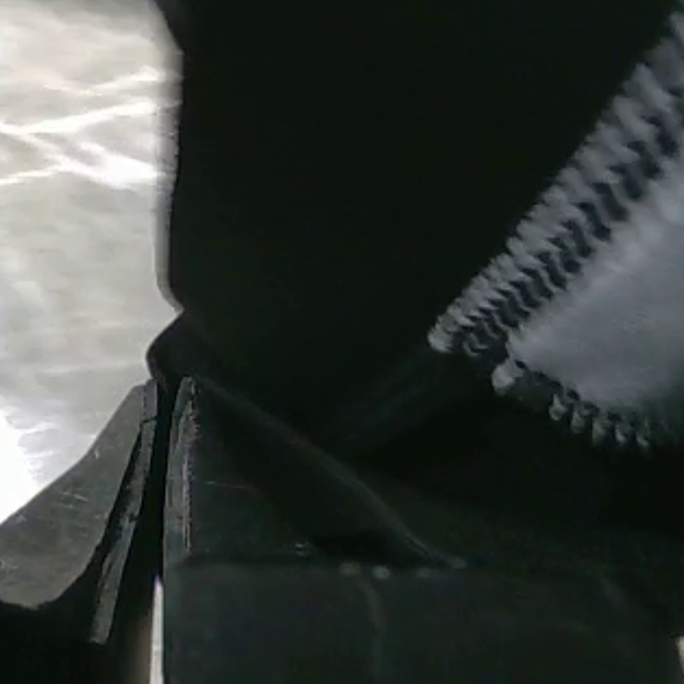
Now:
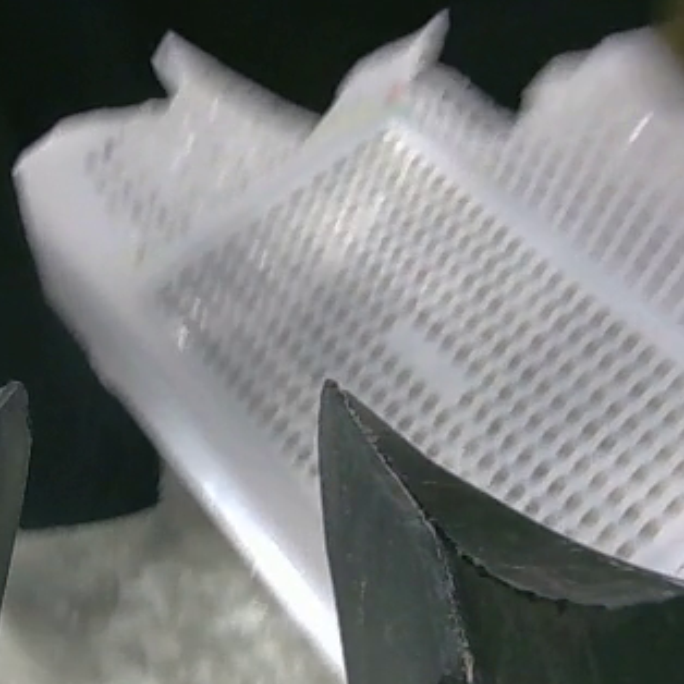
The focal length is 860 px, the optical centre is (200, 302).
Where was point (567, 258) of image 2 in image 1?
out of view
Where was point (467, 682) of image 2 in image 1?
on the gripper
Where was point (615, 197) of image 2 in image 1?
out of view
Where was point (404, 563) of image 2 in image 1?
on the gripper
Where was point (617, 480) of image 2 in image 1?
out of view
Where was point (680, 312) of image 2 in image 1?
out of view
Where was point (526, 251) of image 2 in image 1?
out of view
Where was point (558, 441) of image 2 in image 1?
out of view
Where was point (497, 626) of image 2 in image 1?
on the gripper
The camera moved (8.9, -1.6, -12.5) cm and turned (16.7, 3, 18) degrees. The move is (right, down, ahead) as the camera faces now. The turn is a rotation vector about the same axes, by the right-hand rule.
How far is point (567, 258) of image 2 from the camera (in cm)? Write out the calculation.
Match in image 1: out of view, so can't triangulate
Depth by eye ≈ 44.6 cm
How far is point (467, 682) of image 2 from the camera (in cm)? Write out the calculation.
Match in image 1: it moves with the camera, so can't triangulate
Depth by eye ≈ 6.6 cm
